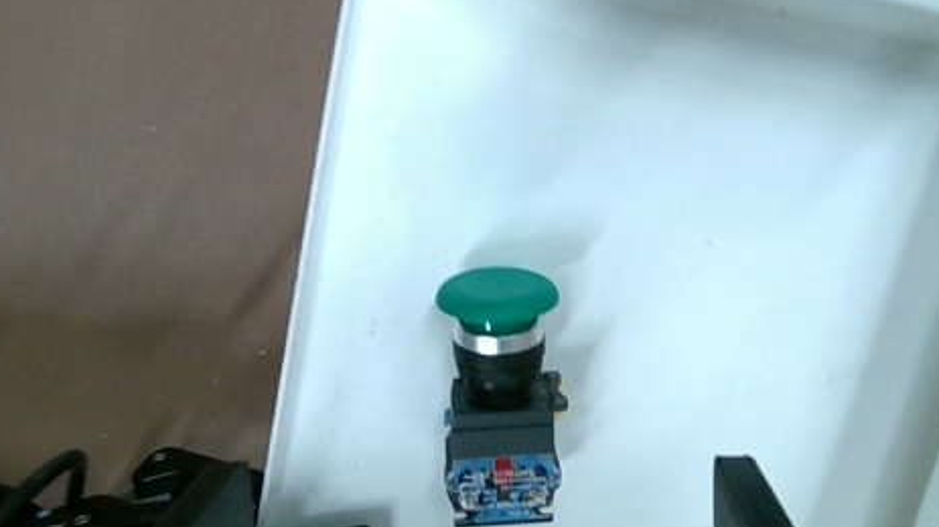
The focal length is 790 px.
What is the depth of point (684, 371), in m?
0.27
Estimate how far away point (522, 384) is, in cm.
24.9
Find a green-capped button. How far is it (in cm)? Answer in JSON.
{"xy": [495, 300], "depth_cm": 24.1}
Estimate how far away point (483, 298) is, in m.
0.24
